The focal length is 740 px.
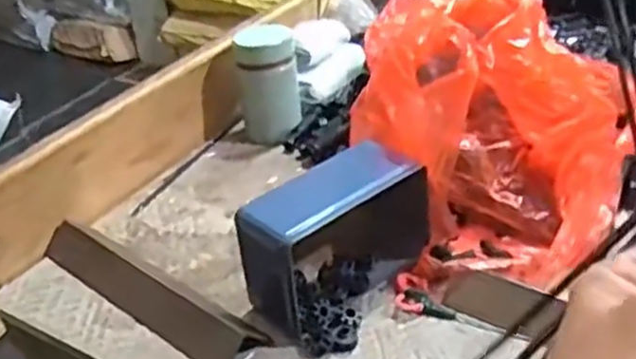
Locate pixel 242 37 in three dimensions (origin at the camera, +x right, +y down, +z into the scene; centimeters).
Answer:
(-8.4, -15.8, 81.4)

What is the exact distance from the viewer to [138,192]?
0.761m

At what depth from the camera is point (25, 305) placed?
627mm

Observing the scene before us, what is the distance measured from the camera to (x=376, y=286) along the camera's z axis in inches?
23.59

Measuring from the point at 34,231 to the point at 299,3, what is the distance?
461 millimetres

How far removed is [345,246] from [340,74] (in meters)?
0.293

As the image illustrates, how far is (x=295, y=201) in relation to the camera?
54.7 cm

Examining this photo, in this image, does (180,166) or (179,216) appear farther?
(180,166)

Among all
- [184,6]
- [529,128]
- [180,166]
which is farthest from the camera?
[184,6]

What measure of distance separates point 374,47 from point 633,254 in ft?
1.263

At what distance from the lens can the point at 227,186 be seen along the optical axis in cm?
76.2

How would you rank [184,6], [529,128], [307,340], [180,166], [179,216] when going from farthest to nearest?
[184,6] → [180,166] → [179,216] → [529,128] → [307,340]

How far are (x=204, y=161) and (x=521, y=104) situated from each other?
1.137 ft

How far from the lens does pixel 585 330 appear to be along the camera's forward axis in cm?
24.9

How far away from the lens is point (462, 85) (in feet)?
1.843

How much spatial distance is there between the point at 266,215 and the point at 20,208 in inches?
9.89

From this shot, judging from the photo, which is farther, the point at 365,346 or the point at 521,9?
the point at 521,9

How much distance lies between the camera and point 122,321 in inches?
23.56

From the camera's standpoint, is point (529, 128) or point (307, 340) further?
point (529, 128)

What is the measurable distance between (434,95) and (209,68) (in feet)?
1.076

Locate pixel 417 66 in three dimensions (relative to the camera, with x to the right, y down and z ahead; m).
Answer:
(0.085, -0.097, 0.631)

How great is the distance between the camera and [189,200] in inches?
29.38

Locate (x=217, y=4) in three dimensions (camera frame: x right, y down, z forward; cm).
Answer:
(-38.9, -67.7, 282.8)
